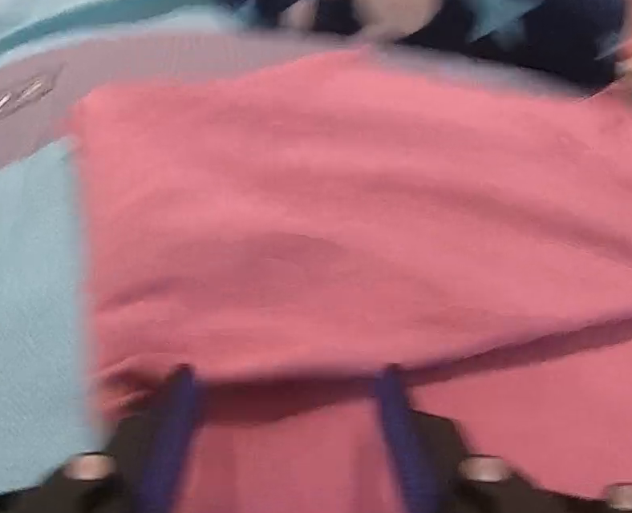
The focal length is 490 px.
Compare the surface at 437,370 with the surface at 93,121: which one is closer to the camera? The surface at 437,370
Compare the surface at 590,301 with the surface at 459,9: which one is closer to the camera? The surface at 590,301
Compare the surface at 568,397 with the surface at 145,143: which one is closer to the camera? The surface at 568,397
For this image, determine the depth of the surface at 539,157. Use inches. 9.0 inches
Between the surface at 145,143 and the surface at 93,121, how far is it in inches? 1.2 inches
